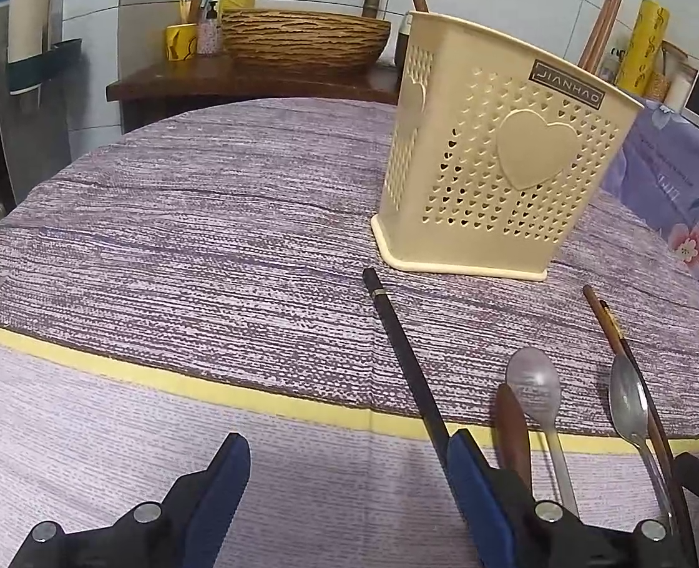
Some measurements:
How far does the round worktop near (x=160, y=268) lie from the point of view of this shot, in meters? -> 0.212 m
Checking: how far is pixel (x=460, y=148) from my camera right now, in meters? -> 0.189 m
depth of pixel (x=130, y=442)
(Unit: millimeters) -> 131 mm
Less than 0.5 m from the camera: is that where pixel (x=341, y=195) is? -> yes
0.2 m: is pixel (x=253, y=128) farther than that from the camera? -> yes
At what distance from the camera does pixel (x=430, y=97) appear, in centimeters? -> 17.4 cm
